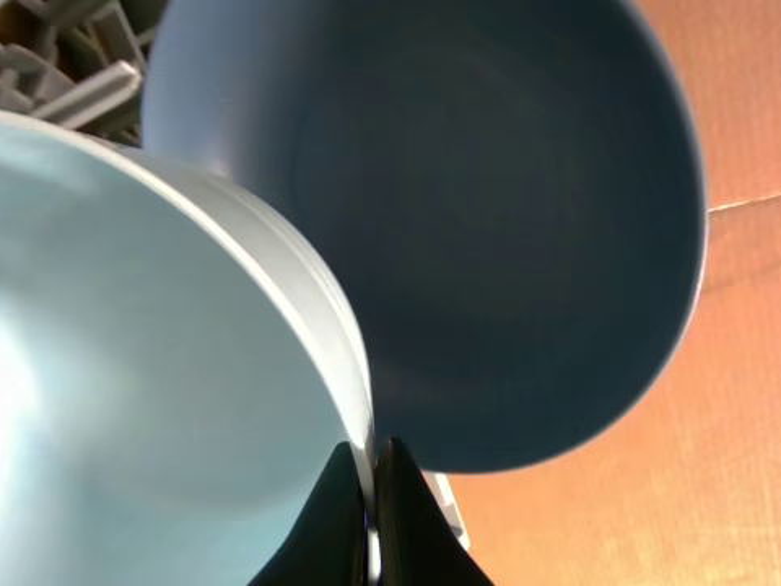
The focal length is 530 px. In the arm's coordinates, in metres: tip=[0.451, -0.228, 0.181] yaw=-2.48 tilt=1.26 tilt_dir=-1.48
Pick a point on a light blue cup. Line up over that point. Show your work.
Light blue cup: at (108, 380)
Spot straight below the gripper: (77, 507)
Gap right in the image ≈ -0.011 m, ignoring height (the point only appears right of the landing spot because of the viewpoint)
Gap up in the image ≈ 0.027 m
Image right, in the arm's axes = (cos(yaw), sin(yaw)) = (cos(-2.48), sin(-2.48)) = (-0.789, -0.614)
Image up, in the arm's axes = (-sin(yaw), cos(yaw)) = (0.614, -0.789)
Move = gap right · image right + gap up · image up = -0.011 · (-0.789, -0.614) + 0.027 · (0.614, -0.789) = (0.025, -0.015) m
New position = tip + move = (0.451, -0.228) + (0.025, -0.015) = (0.476, -0.243) m
Distance to move = √(0.025² + (-0.015)²) = 0.029 m
Lined up already (within 0.02 m)? 0.029 ≥ 0.02, so no
